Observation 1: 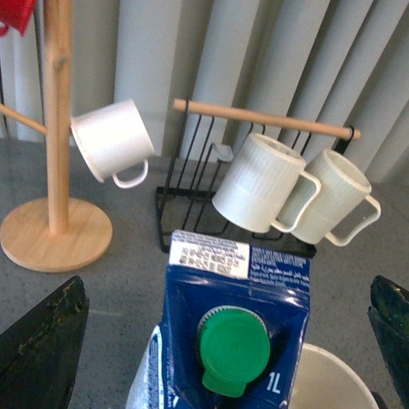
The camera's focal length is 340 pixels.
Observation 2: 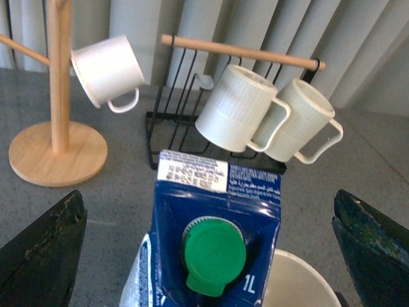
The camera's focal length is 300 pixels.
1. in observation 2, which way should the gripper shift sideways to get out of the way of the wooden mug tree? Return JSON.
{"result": "right"}
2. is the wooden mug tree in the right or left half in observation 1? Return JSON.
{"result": "left"}
